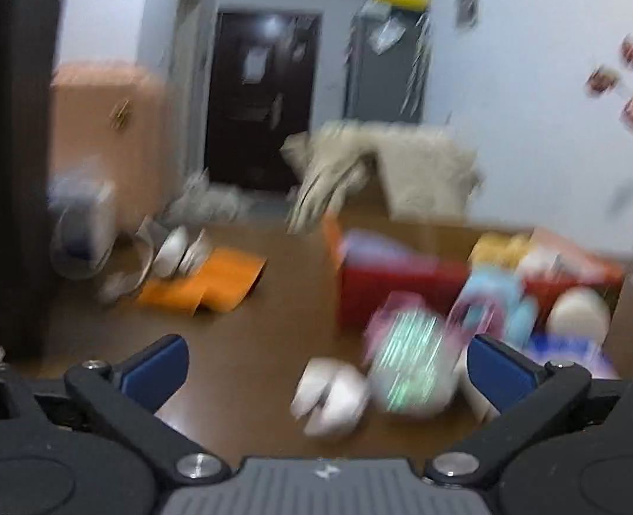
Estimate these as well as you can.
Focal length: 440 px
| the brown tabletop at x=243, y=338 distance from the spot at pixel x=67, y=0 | 9.9 ft |
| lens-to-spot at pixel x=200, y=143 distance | 15.0 ft |
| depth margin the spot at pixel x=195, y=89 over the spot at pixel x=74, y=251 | 11.9 ft |
